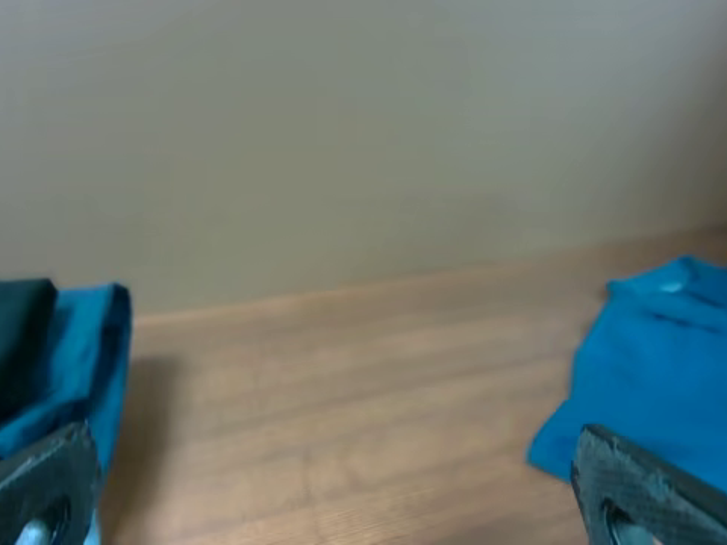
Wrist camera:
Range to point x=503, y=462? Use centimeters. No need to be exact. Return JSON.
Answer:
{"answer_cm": 40}
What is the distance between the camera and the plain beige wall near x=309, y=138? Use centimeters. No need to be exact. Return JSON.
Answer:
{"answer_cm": 57}
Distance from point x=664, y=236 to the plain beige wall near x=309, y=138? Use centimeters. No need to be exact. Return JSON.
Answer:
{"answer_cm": 60}
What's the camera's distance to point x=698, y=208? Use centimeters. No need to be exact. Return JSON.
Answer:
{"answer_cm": 83}
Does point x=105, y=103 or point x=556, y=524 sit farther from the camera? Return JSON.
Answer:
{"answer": "point x=105, y=103"}
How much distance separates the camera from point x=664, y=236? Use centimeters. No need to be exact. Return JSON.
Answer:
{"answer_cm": 81}
